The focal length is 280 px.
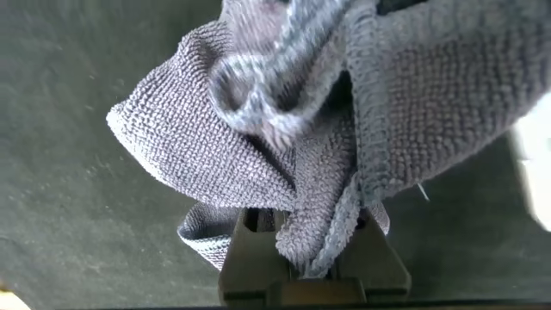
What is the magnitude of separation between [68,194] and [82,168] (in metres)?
0.028

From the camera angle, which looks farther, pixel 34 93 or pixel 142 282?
pixel 142 282

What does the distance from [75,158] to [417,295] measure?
0.239 m

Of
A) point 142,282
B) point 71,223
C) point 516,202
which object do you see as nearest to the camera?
point 516,202

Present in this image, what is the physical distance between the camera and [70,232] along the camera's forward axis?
0.192m

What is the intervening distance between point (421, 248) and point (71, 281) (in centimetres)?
26.8

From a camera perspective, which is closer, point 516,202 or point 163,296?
point 516,202

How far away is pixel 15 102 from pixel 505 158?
246mm

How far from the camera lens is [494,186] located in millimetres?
143

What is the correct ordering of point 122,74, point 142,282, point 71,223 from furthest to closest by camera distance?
point 142,282, point 71,223, point 122,74

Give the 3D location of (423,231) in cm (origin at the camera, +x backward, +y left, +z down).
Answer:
(-16.4, -9.1, 4.6)

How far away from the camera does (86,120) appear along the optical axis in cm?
14.1

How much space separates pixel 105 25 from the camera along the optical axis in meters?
0.115

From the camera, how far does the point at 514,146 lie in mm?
128

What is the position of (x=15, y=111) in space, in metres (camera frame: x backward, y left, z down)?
(-0.143, 0.133, -0.022)

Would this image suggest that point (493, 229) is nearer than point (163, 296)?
Yes

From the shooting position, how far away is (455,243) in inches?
6.57

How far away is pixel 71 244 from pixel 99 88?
0.134 m

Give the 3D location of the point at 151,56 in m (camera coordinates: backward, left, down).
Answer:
(-0.120, 0.052, -0.042)

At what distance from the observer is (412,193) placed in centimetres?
15.1

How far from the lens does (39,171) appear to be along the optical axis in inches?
6.47

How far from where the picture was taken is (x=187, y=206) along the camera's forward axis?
0.550 ft
